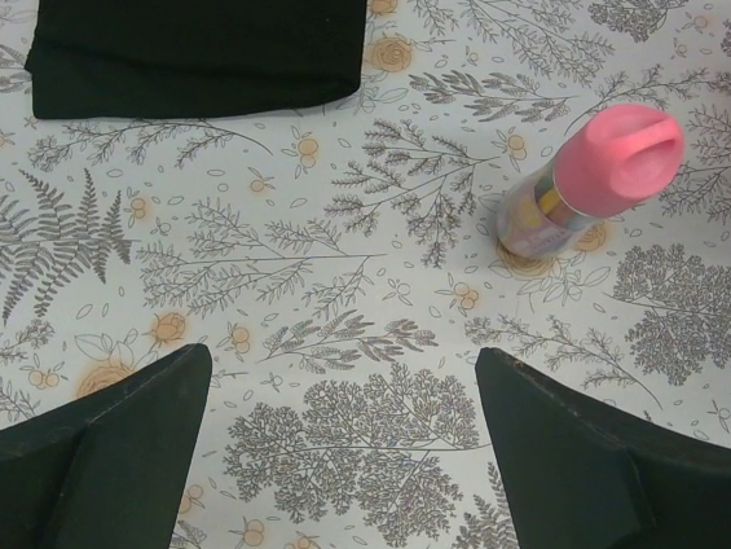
The pink bottle at <622, 157>, relative to the gripper: left side or right side? Tell me briefly. Looks like right.
Tell me whether the jaws would still fall short of the black cloth at <122, 49> once pushed 4in along their axis. Yes.
how far till the fingertips are even with the pink bottle at <622, 157>
In inches, please. Tell me briefly. Looks like 3.5in.
How far to the side of the end effector does the black cloth at <122, 49> lie (inches)? Tell me briefly. Close to 5.8in left.
